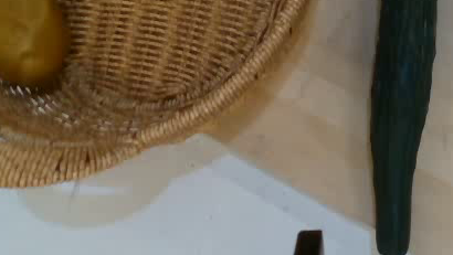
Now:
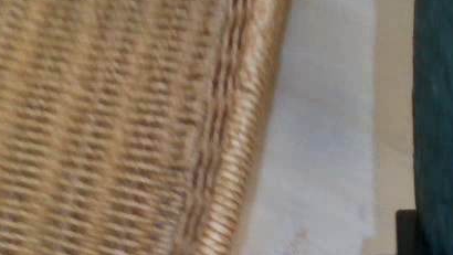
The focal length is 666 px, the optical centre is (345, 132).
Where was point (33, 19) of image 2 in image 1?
out of view
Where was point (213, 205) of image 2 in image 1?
out of view
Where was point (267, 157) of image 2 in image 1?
out of view
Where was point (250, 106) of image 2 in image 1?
out of view
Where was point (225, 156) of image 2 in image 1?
out of view
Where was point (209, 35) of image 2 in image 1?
out of view
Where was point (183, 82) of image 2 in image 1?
out of view
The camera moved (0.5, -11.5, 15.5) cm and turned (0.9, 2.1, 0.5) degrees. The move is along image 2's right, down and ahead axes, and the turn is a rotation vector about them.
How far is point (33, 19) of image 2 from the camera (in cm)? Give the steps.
Same point in image 1: out of view, so can't triangulate
Depth by eye ≈ 33.1 cm
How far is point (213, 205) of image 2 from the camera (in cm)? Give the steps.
Same point in image 1: out of view, so can't triangulate
Depth by eye ≈ 22.8 cm
